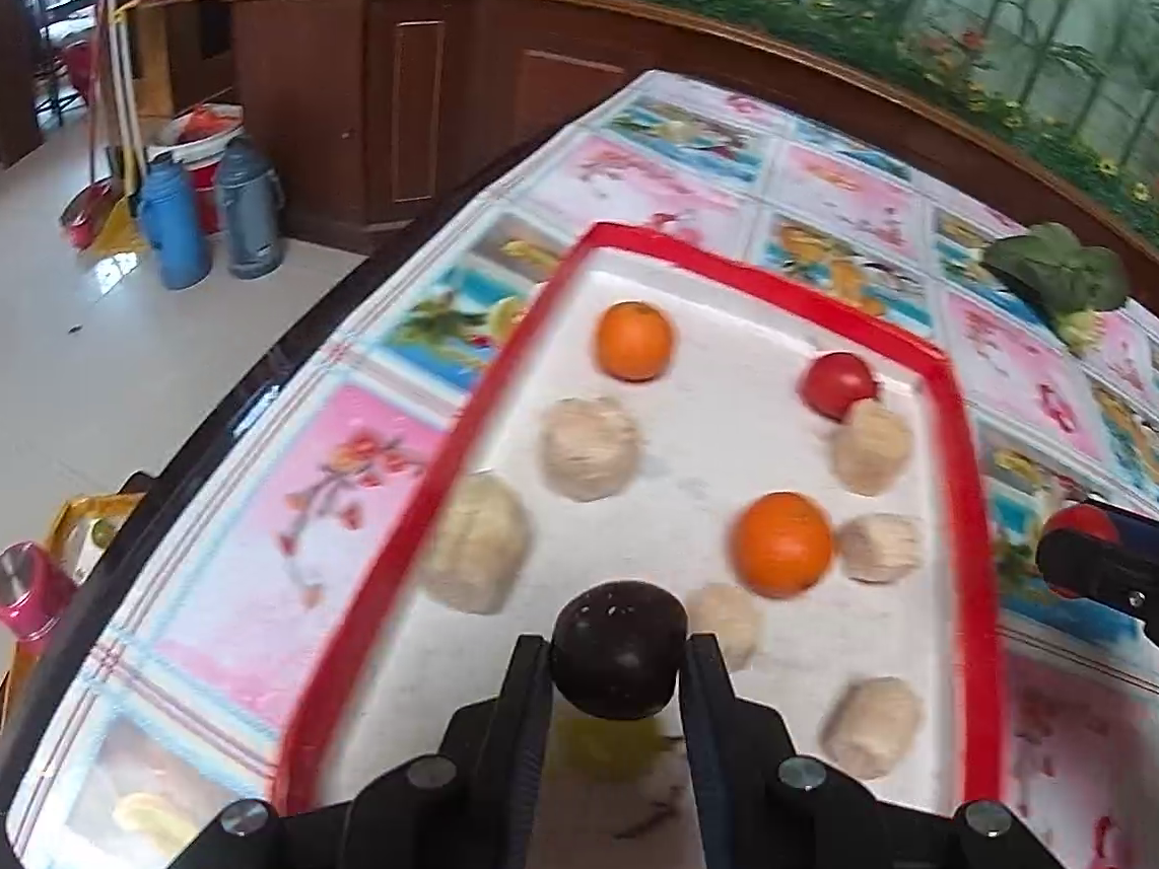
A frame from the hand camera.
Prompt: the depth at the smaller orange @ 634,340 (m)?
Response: 0.249 metres

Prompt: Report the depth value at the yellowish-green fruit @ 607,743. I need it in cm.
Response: 16.0 centimetres

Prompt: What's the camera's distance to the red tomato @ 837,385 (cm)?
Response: 26.2 centimetres

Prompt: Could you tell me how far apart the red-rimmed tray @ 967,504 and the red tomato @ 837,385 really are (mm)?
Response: 78 millimetres

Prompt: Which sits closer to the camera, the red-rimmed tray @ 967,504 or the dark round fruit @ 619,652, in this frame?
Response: The dark round fruit

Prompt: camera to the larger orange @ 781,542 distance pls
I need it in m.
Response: 0.198 metres

